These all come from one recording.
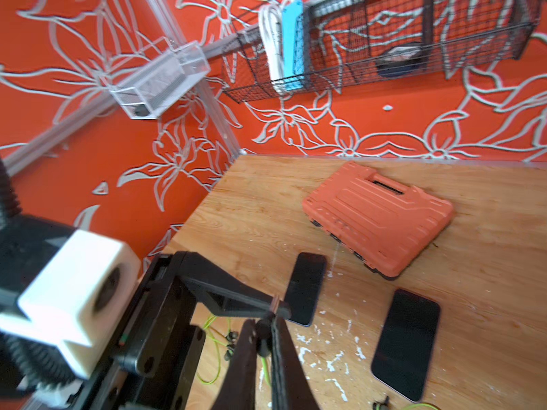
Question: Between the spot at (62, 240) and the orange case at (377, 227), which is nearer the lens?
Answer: spot at (62, 240)

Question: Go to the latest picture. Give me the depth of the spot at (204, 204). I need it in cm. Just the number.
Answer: 86.3

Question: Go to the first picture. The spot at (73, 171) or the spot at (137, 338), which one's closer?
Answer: spot at (137, 338)

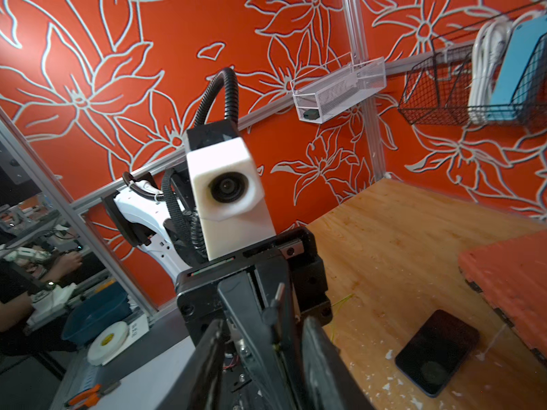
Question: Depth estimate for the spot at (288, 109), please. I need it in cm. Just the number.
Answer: 76.6

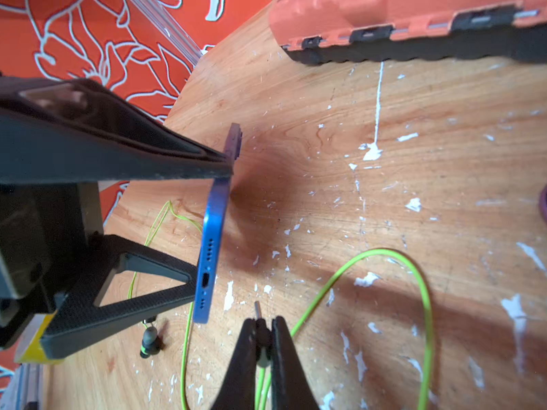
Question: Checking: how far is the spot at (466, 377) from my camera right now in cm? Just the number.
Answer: 8.6

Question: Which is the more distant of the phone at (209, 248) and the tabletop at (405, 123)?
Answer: tabletop

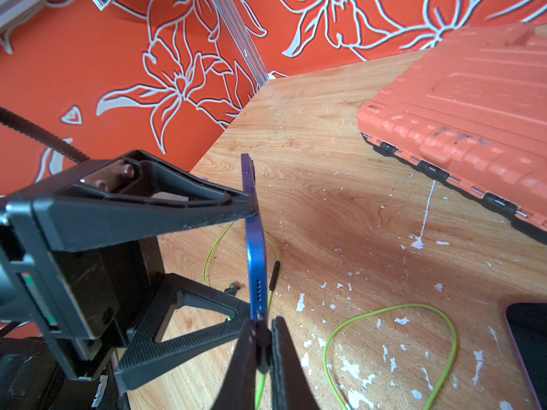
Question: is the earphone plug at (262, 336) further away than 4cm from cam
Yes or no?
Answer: Yes

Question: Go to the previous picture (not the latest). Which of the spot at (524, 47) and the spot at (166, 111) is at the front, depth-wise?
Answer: spot at (524, 47)

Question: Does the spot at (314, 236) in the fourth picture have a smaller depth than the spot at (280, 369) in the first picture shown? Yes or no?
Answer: No

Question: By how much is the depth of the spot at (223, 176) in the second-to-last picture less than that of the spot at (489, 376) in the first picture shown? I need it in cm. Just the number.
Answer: 22.0

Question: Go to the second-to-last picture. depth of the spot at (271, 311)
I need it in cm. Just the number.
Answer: 14.7

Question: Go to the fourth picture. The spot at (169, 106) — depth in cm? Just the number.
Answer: 59.9

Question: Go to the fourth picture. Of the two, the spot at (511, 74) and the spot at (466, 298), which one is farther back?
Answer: spot at (511, 74)

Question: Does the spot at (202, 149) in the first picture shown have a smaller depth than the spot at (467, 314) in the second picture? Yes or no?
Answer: No

